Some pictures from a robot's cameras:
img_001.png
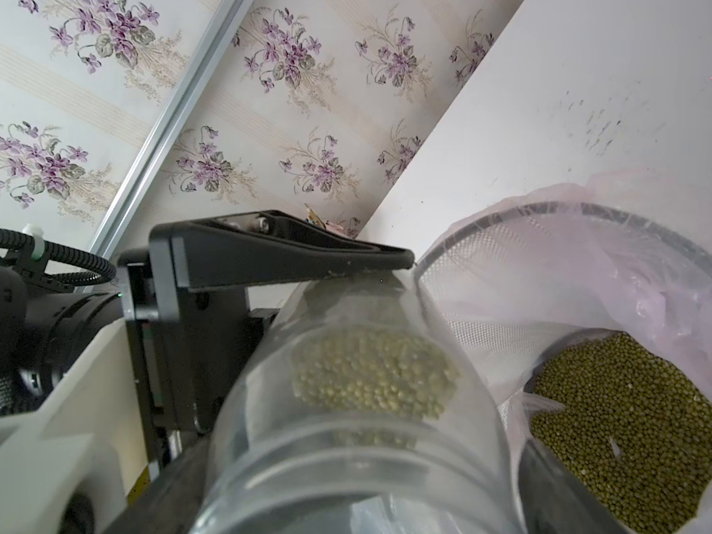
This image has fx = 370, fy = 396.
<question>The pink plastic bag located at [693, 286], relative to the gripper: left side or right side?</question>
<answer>right</answer>
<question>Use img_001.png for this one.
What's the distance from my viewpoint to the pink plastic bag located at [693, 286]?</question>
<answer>approx. 186 mm</answer>
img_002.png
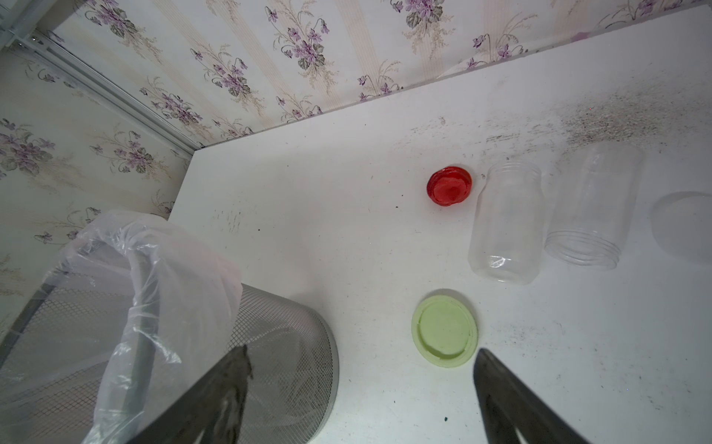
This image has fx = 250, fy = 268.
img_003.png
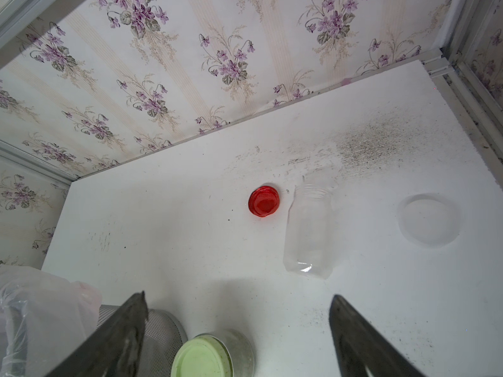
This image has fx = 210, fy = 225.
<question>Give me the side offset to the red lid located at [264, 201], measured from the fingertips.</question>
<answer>right 58 mm</answer>
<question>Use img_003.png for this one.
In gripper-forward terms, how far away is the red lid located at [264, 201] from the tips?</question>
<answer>approx. 322 mm</answer>
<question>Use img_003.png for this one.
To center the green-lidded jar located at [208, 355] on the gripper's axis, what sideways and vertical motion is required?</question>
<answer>left 36 mm / down 221 mm</answer>
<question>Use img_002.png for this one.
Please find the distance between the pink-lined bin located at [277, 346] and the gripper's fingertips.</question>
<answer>approx. 208 mm</answer>
